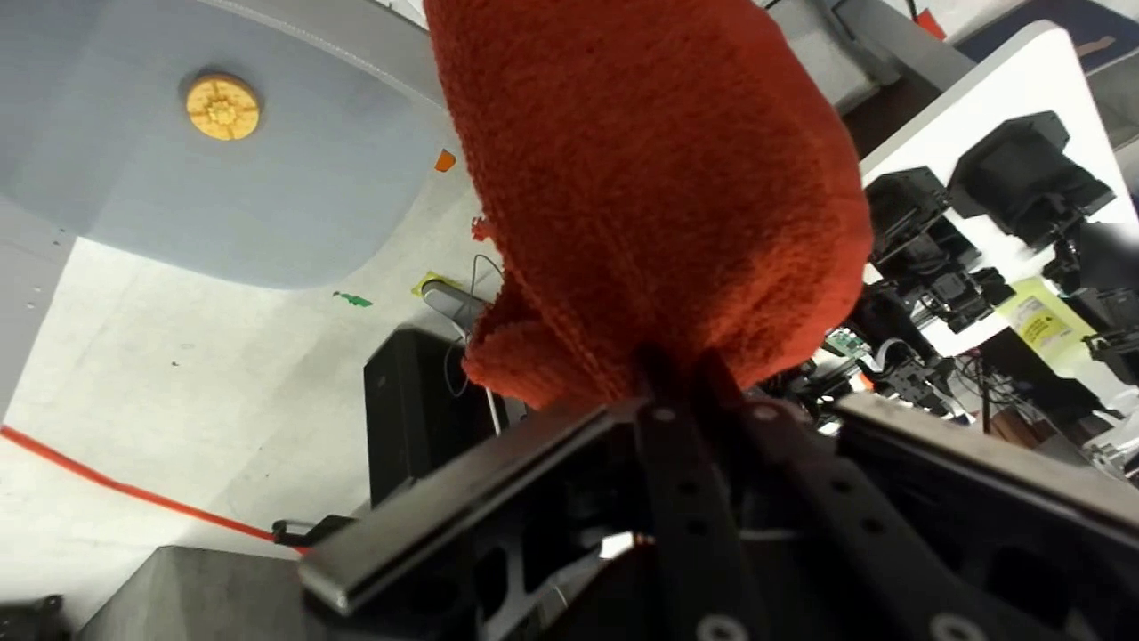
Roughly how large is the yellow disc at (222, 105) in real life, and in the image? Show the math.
Physical size ~ 7.4 cm
Opposite edges: (222, 73), (222, 140)
Size in pixels = 140 - 73 = 67 px
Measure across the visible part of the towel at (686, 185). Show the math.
Physical size ~ 9.9 cm
Opposite edges: (482, 207), (858, 167)
Size in pixels = sqrt((858 - 482)**2 + (207 - 167)**2) = 378 px
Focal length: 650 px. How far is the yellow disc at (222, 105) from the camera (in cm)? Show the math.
Depth = focal length * physical size / size in pixels = 650 * 7.4 / 67 = 71.8 cm
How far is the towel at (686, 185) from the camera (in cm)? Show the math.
Depth = focal length * physical size / size in pixels = 650 * 9.9 / 378 = 17.0 cm
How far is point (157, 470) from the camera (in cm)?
183.9
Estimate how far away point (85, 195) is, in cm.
76.8
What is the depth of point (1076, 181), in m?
0.756
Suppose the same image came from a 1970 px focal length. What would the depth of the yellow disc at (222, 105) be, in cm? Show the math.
Depth = focal length * physical size / size in pixels = 1970 * 7.4 / 67 = 217.6 cm
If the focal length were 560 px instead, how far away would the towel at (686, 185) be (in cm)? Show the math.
Depth = focal length * physical size / size in pixels = 560 * 9.9 / 378 = 14.7 cm
